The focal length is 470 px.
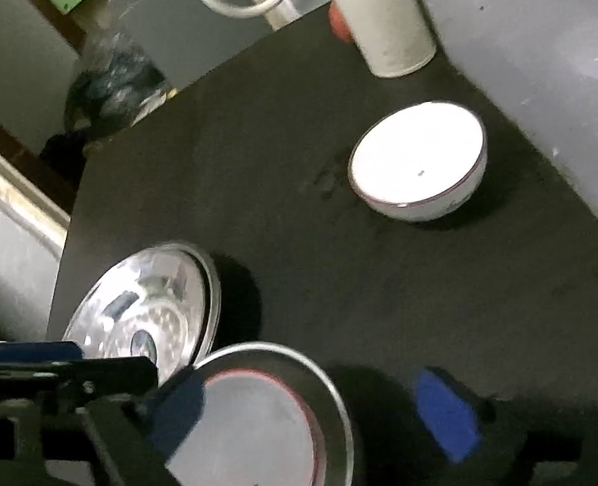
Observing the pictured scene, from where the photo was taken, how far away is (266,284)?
320 mm

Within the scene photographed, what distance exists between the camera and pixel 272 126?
44.0 centimetres

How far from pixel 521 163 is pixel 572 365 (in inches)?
5.37

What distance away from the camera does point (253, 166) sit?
1.365 ft

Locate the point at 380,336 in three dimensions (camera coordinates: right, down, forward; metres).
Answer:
(0.045, 0.051, 0.251)

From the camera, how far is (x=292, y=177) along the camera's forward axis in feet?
1.235

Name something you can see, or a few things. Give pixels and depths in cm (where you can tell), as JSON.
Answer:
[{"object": "steel plate", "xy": [147, 310], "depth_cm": 35.3}, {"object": "bowl", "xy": [420, 165], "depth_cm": 29.6}, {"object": "red-ringed plate", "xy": [267, 431]}]

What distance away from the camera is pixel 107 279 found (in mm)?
369

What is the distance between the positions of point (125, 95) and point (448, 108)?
1676mm

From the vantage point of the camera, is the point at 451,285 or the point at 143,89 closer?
the point at 451,285

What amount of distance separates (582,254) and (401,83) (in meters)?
0.227

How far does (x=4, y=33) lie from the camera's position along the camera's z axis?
65.68 inches

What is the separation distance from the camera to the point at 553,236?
0.230m

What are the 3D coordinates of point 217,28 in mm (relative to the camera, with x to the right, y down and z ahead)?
(-220, -577, 1157)

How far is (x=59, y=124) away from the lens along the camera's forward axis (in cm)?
195.4

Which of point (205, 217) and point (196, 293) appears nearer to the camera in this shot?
point (196, 293)

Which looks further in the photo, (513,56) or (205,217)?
(205,217)

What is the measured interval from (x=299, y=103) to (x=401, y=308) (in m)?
0.260
